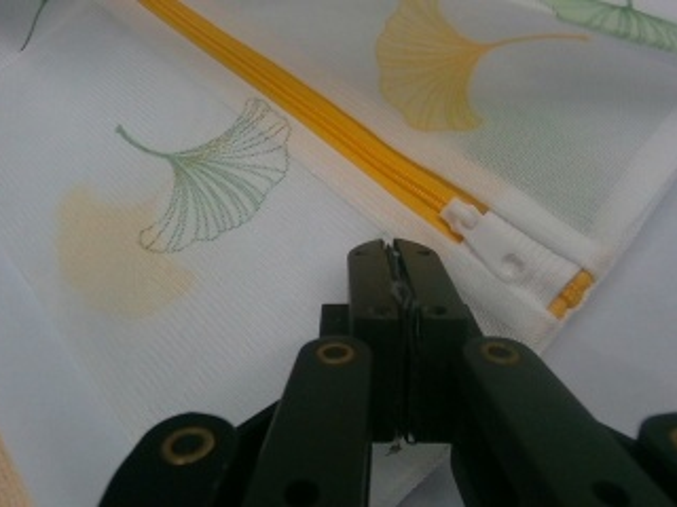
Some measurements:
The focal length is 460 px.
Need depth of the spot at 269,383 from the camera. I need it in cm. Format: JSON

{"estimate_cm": 10.7}

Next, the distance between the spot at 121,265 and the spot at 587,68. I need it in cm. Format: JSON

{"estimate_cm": 14.2}

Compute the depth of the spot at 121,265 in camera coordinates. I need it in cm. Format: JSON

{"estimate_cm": 13.1}

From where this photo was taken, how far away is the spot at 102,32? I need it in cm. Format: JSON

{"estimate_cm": 16.9}

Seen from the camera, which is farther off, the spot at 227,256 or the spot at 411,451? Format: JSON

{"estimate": "spot at 227,256"}

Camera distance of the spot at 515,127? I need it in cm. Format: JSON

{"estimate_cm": 12.3}

